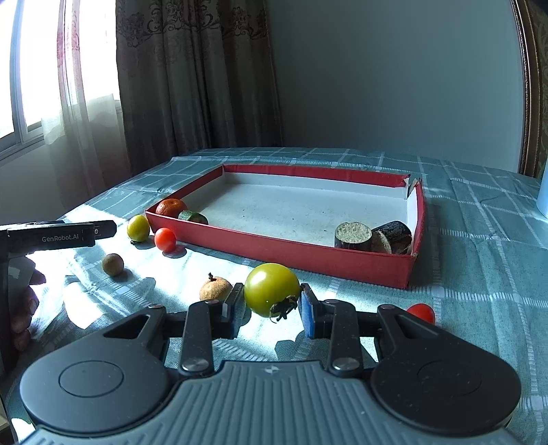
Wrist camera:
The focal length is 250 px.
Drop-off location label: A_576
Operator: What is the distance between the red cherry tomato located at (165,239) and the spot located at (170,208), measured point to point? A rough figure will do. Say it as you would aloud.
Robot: two inches
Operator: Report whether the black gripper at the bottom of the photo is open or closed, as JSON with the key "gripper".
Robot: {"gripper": "open"}
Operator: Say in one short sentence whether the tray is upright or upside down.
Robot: The tray is upright.
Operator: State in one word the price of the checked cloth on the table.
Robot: Unknown
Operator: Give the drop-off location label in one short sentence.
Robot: The drop-off location label is A_576.
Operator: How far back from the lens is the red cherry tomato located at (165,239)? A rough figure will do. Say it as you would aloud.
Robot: eleven inches
